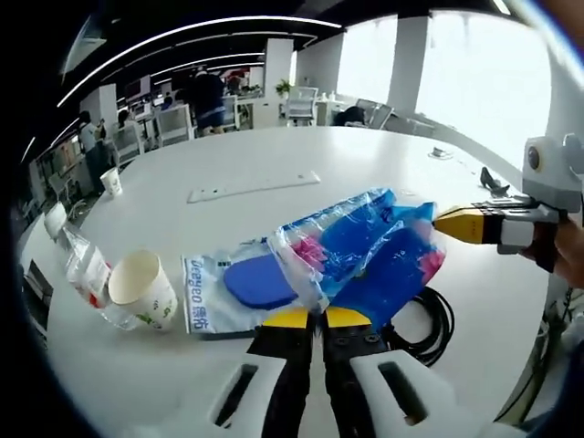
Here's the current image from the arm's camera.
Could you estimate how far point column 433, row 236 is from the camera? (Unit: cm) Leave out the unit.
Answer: 14.2
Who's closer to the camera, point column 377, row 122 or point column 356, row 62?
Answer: point column 377, row 122
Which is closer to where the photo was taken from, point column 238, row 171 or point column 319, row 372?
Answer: point column 319, row 372
